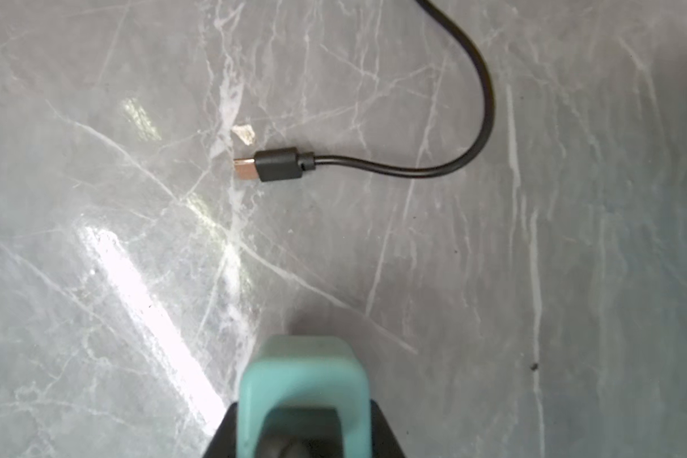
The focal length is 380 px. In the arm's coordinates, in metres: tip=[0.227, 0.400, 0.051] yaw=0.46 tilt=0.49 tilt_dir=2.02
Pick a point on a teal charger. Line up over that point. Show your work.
Teal charger: pixel (302, 372)
Spot straight below the gripper: (305, 422)
Error right in the picture ≈ -0.001 m
Error up in the picture ≈ 0.018 m
Picture right, in the arm's axes = (cos(yaw), sin(yaw)) = (cos(0.46), sin(0.46)) = (0.896, 0.444)
Picture up, in the arm's axes = (-sin(yaw), cos(yaw)) = (-0.444, 0.896)
Move = error right × picture right + error up × picture up = -0.001 × (0.896, 0.444) + 0.018 × (-0.444, 0.896) = (-0.009, 0.016) m
Goal = tip + move = (0.227, 0.400) + (-0.009, 0.016) = (0.218, 0.416) m
Length of the move = √((-0.009)² + 0.016²) = 0.018 m
Already lined up (within 0.02 m)? 0.018 < 0.02, so yes
